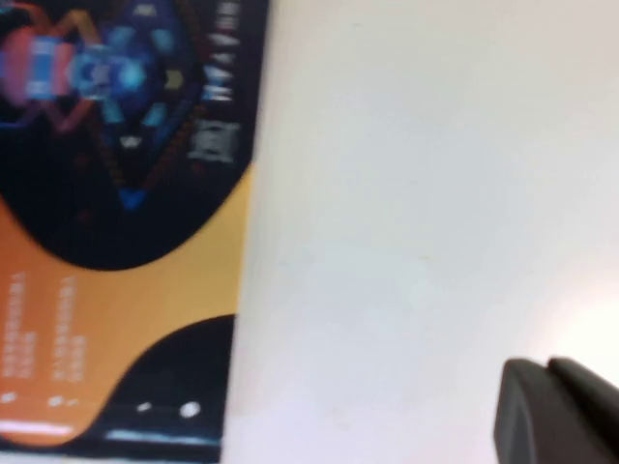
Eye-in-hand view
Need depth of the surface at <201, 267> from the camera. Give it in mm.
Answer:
~224 mm
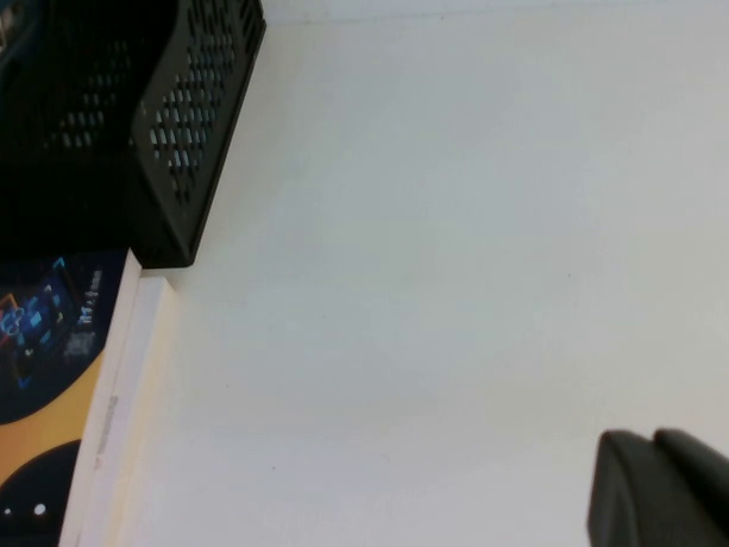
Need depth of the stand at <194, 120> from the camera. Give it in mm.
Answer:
~447 mm
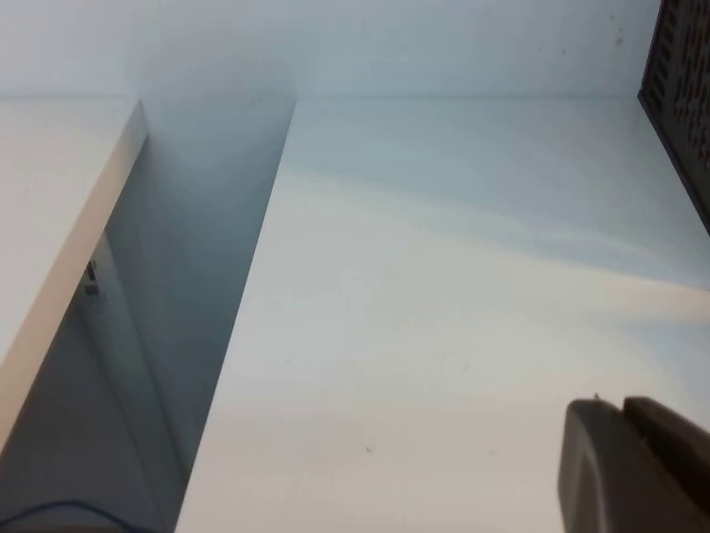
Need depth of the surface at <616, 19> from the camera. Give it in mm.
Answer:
~512 mm
